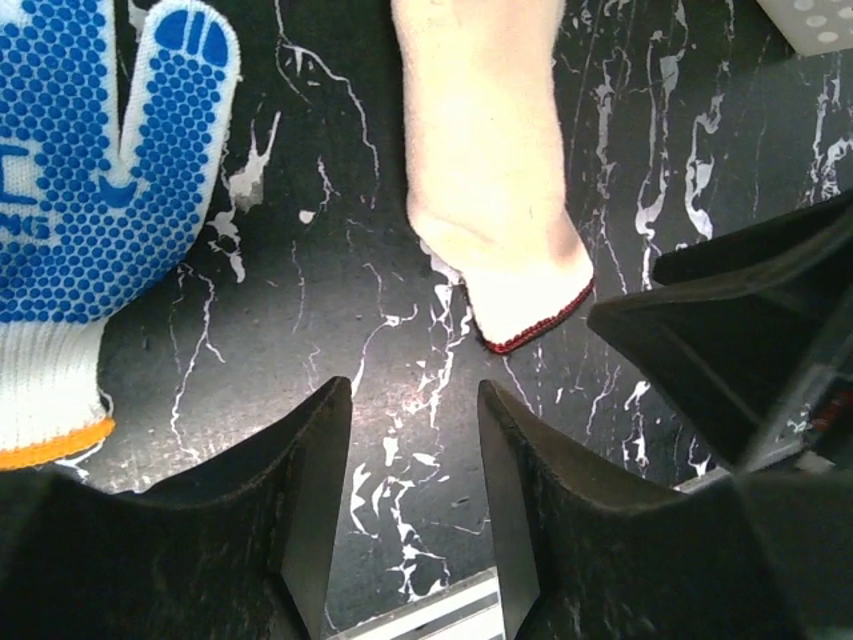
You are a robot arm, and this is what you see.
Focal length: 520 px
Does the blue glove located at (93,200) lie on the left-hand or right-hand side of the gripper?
left
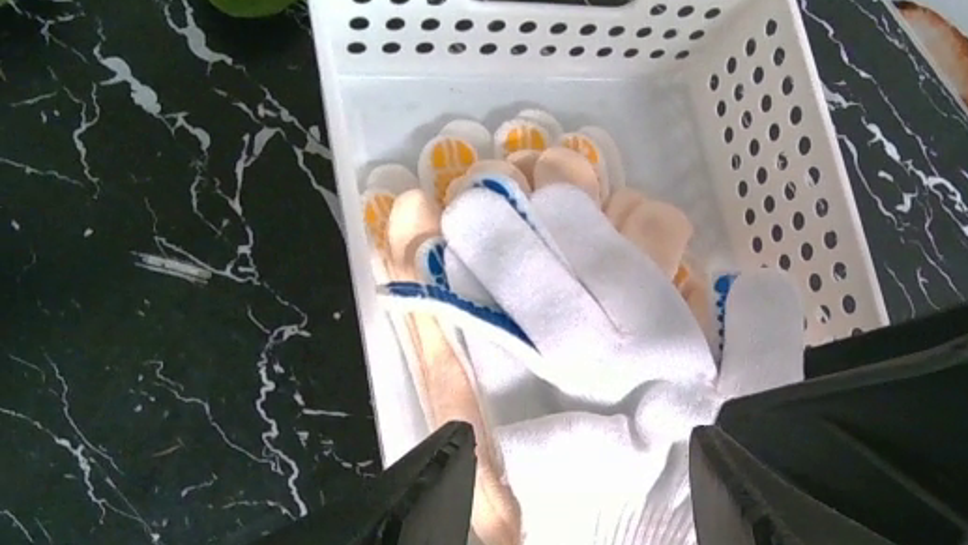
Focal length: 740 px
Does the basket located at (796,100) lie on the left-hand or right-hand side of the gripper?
right
